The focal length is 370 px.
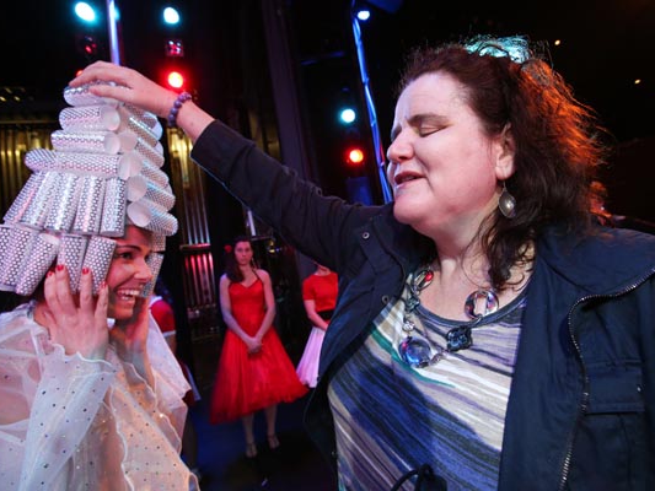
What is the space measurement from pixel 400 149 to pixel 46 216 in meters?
1.08

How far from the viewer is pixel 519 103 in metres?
1.07

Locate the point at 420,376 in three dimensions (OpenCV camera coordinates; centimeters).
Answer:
(24, 34, 96)

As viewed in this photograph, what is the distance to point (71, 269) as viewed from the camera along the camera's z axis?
114 cm

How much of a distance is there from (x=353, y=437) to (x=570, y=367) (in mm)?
638

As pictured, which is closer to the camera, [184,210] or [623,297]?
[623,297]

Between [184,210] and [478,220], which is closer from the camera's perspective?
[478,220]

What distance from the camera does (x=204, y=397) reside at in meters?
6.17

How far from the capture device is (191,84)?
5.65 meters

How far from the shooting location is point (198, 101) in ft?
19.1

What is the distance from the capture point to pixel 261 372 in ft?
13.1

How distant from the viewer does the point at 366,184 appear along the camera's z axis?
6.97 meters

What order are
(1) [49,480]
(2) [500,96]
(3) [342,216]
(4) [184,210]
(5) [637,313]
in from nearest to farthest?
(5) [637,313], (1) [49,480], (2) [500,96], (3) [342,216], (4) [184,210]

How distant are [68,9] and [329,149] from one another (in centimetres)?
451

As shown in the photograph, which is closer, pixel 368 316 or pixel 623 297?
pixel 623 297

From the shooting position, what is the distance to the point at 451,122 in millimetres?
1012

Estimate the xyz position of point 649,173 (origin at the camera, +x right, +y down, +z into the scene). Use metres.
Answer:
(4.09, -0.91, 4.62)

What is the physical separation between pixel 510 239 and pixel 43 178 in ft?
4.64

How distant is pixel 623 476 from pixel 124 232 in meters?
1.48

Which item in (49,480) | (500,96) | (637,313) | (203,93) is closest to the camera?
(637,313)

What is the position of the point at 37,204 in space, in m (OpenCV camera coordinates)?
(-0.87, -0.12, 1.14)

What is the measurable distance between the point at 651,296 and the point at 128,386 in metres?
1.55

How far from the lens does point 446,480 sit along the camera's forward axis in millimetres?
849
